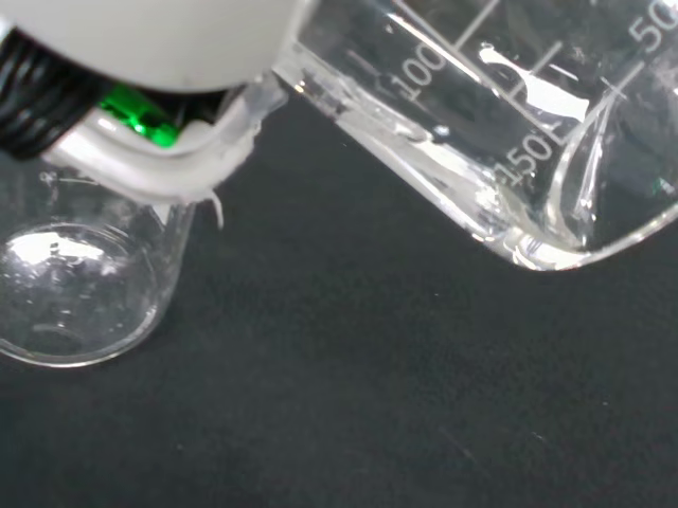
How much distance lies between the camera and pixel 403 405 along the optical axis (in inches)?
9.02

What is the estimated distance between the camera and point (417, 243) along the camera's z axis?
11.16 inches

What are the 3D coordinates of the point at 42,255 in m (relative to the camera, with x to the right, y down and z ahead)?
(-0.097, 0.000, 0.211)

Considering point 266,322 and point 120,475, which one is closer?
point 120,475

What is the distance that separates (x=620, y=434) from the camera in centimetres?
25.7

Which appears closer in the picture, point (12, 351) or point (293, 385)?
point (12, 351)

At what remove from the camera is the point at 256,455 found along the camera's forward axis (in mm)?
199

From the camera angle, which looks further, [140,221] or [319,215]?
[319,215]

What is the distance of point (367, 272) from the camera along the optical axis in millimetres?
262

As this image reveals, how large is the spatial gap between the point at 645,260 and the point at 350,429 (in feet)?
0.664

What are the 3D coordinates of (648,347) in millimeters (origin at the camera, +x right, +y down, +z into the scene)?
(138, 42, 295)

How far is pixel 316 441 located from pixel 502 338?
98 millimetres

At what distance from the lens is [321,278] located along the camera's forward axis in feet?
0.827

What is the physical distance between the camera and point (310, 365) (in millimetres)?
226

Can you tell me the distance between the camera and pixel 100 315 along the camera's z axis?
207 mm

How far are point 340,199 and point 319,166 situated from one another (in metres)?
0.020

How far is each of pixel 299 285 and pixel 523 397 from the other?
0.097 m

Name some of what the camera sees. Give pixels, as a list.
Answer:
- handheld beaker (509,139)
